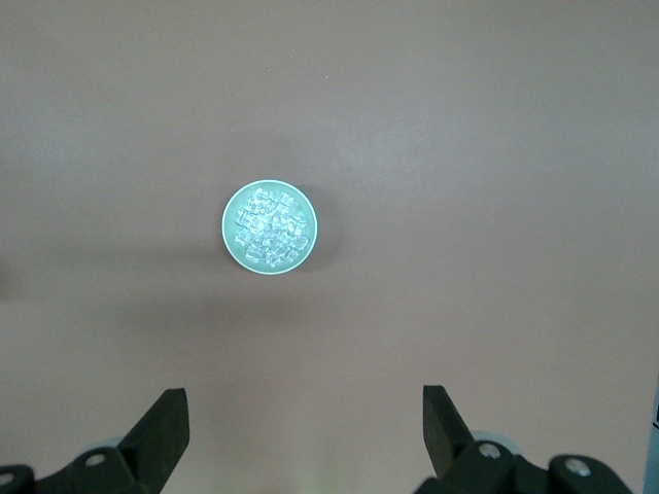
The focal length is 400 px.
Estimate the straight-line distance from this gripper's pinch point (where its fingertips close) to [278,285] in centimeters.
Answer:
47.2

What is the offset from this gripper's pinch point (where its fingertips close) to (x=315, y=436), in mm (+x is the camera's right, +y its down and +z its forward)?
(-17, 259, 508)

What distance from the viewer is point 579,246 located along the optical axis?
25.13 inches

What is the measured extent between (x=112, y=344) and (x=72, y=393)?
0.364 ft

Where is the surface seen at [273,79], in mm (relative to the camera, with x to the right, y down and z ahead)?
(-86, -249, 585)

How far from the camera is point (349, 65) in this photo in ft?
1.922

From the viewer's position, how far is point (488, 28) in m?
0.585

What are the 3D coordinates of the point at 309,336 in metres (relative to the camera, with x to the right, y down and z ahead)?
(-0.036, 0.141, 0.645)

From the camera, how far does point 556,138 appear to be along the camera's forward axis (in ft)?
2.007

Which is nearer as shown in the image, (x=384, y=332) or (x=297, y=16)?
(x=297, y=16)

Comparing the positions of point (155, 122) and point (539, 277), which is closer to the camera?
point (155, 122)

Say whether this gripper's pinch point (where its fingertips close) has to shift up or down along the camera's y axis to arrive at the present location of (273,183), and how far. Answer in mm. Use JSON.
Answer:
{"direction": "up", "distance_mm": 152}

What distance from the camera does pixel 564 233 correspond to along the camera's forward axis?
634 millimetres

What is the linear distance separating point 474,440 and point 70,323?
691 millimetres

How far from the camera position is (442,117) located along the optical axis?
60.2cm

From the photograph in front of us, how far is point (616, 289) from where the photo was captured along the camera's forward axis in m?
0.651

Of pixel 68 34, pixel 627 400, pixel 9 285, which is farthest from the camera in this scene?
pixel 627 400

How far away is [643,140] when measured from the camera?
616mm

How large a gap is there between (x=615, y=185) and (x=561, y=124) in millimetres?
134

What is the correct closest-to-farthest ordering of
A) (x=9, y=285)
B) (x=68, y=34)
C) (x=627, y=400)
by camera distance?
(x=68, y=34) → (x=9, y=285) → (x=627, y=400)

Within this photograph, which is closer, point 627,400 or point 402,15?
point 402,15

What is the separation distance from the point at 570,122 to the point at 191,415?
76.6cm

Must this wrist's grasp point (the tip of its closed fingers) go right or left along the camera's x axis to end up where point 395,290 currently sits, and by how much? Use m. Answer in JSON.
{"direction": "right", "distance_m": 0.113}

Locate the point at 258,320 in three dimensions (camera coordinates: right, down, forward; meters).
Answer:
(-0.117, 0.115, 0.638)

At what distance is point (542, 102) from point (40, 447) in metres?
0.979

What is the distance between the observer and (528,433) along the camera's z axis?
2.249 ft

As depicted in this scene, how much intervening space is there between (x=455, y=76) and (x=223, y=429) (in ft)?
2.211
